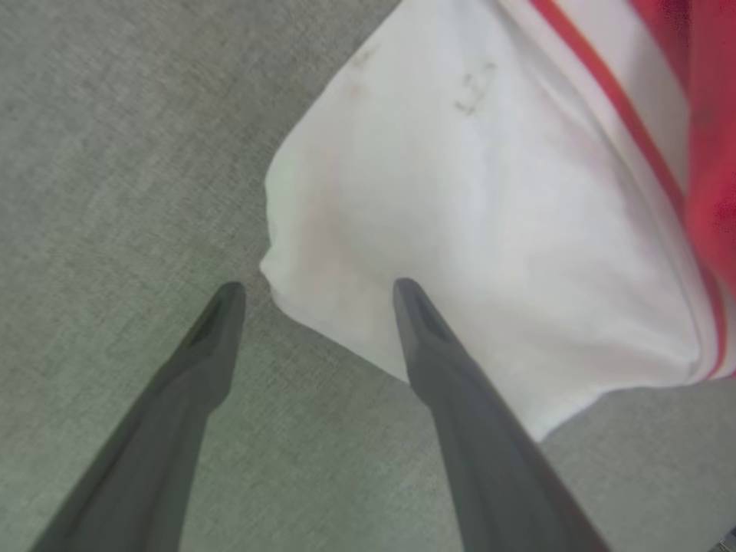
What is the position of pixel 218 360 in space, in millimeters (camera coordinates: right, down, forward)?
(-32, 18, 79)

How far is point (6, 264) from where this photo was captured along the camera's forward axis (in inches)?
3.91

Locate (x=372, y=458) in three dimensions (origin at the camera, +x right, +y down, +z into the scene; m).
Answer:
(0.001, 0.061, 0.128)

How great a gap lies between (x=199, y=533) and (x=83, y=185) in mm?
119

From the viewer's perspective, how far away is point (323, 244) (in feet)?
0.359

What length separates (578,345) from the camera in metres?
0.124

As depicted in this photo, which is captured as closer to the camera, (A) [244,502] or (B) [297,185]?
(B) [297,185]

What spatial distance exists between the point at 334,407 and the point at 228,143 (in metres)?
0.086

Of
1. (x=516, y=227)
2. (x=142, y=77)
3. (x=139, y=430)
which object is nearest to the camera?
(x=139, y=430)

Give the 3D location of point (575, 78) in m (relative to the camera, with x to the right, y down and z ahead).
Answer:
(0.057, -0.055, 0.105)

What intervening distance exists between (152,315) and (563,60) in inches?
5.42

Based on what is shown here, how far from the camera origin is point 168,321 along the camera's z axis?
108mm

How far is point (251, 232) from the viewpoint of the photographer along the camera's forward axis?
10.5cm

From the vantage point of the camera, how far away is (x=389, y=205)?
110 mm

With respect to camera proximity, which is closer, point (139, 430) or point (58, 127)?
point (139, 430)

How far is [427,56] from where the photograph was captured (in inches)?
3.95

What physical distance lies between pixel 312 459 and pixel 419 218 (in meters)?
0.086

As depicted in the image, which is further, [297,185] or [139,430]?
[297,185]

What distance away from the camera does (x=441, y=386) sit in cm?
7.9

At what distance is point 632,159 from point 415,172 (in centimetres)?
6.3

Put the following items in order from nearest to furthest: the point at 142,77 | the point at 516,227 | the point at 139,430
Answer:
1. the point at 139,430
2. the point at 142,77
3. the point at 516,227

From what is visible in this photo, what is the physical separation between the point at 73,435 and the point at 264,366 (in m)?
0.067

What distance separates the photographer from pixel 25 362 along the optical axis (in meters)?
0.106
